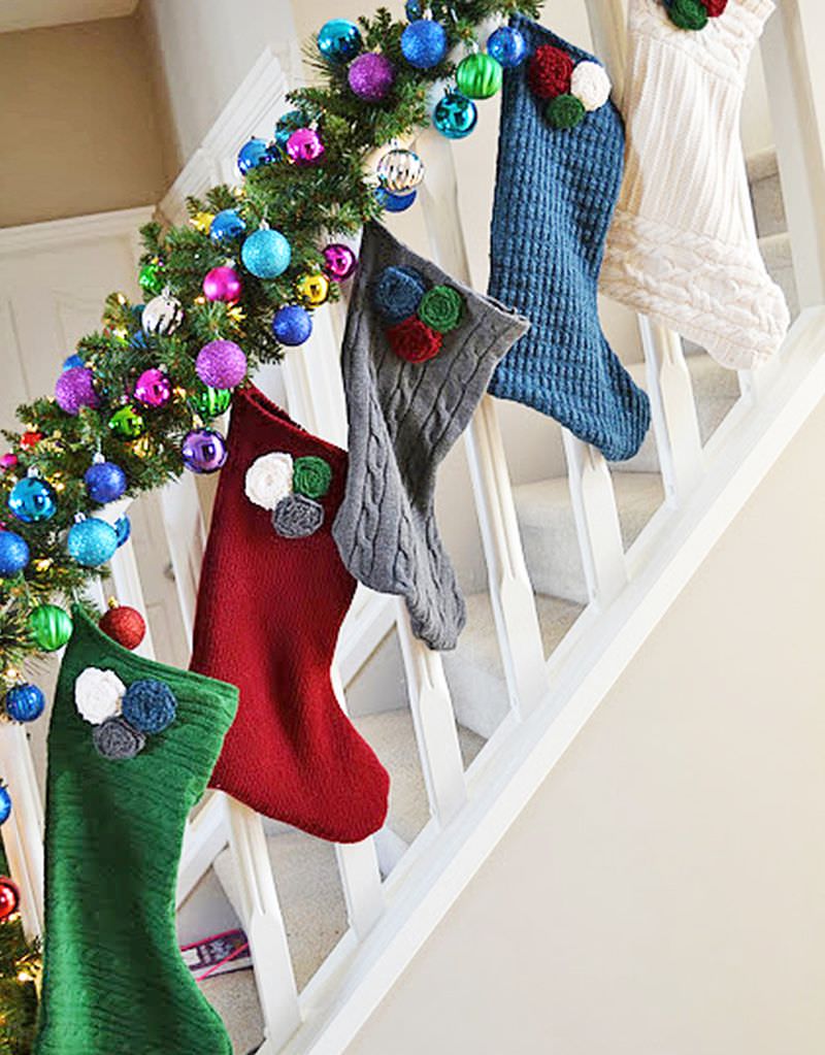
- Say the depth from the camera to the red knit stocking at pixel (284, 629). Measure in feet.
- approx. 6.6 feet
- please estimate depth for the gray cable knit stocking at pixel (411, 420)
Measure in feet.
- approx. 6.5 feet
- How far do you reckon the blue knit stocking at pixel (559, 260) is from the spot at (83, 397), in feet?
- approx. 1.7 feet
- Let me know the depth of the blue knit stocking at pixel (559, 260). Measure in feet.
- approx. 6.7 feet
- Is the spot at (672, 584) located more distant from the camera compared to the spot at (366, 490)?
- yes
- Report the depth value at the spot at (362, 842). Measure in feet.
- approx. 6.9 feet
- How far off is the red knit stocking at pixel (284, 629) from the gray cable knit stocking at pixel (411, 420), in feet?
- approx. 0.8 feet
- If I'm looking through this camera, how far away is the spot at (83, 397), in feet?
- approx. 6.2 feet
